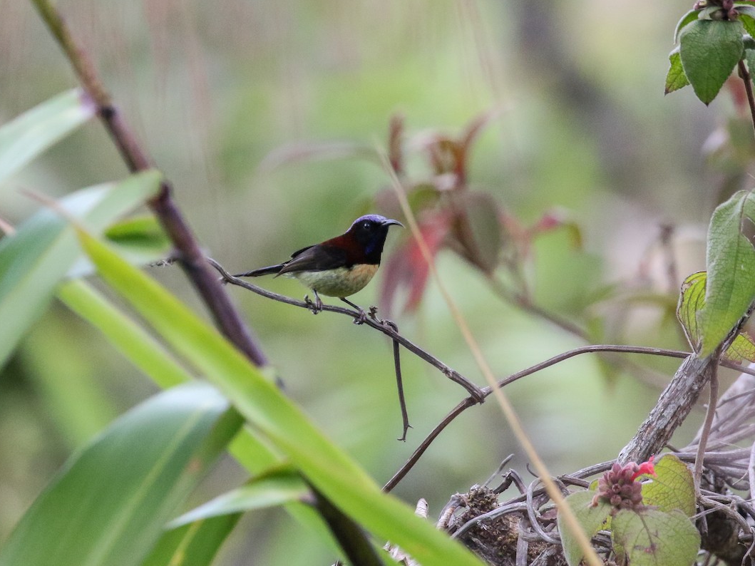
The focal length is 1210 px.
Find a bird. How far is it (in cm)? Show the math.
Location: (337, 261)
Edge pixels: (233, 275), (403, 226)
Span in pixels = sqrt((403 - 233)**2 + (275 - 226)**2) = 177 px
Real span ~ 9.9 cm
Depth = focal length * real span / span in pixels = 1210 * 9.9 / 177 = 67.7 cm
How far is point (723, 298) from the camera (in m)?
0.42
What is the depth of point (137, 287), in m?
0.36
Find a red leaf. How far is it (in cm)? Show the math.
Location: (413, 264)
Edge pixels: (384, 314), (443, 211)
Span in pixels = sqrt((443 - 384)**2 + (314 - 211)**2) = 119 px
Real span ~ 7.2 cm
Depth = focal length * real span / span in pixels = 1210 * 7.2 / 119 = 73.2 cm
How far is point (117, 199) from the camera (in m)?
0.37
